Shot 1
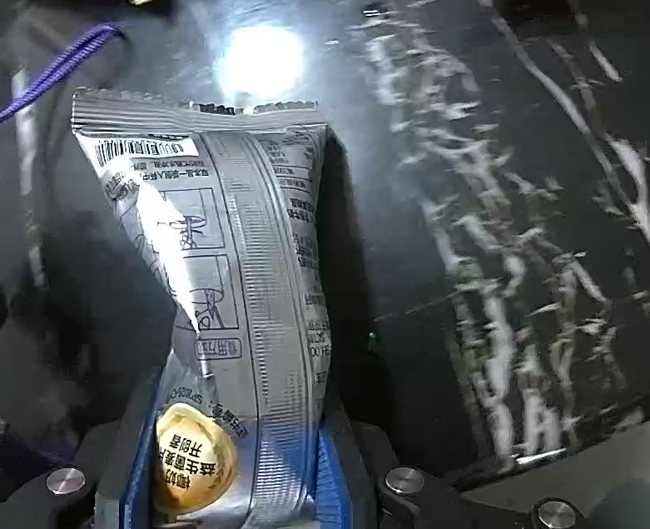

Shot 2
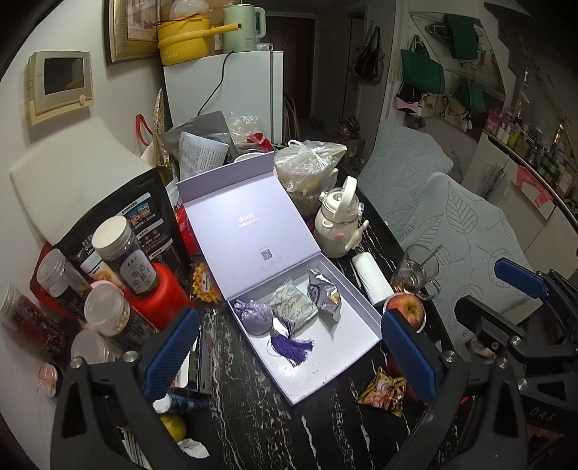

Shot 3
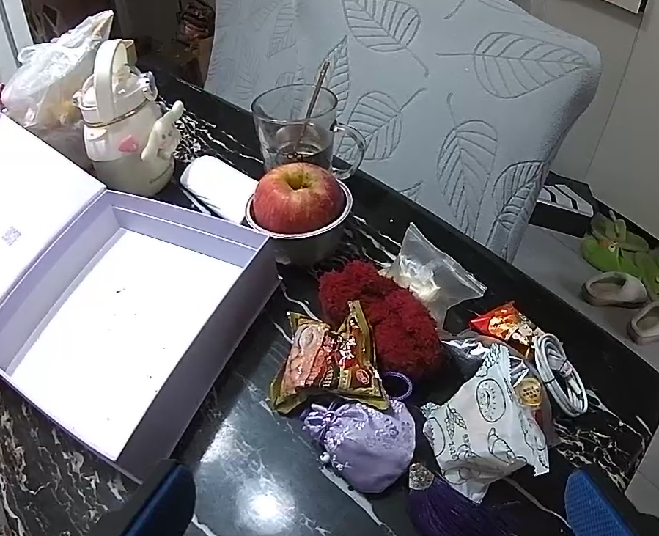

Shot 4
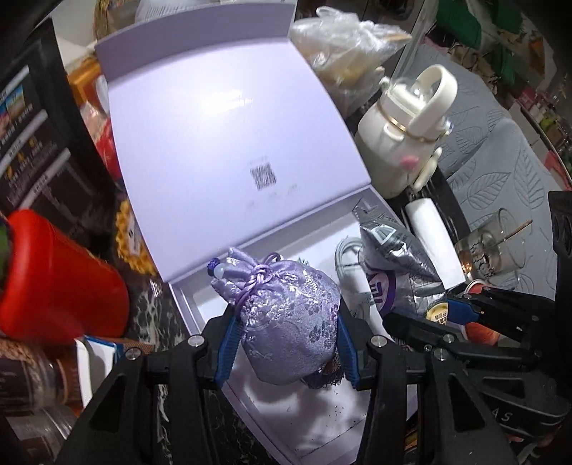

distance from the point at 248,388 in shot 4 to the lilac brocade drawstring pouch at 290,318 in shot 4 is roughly 0.145 m
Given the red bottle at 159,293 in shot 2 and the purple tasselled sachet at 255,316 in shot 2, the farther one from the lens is the purple tasselled sachet.
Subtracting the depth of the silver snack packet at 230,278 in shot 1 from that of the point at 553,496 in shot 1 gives 0.043 m.
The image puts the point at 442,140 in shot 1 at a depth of 0.142 m.
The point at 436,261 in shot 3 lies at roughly 0.367 m from the camera.
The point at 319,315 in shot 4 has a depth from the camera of 0.091 m.
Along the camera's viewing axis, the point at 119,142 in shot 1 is 0.091 m out.
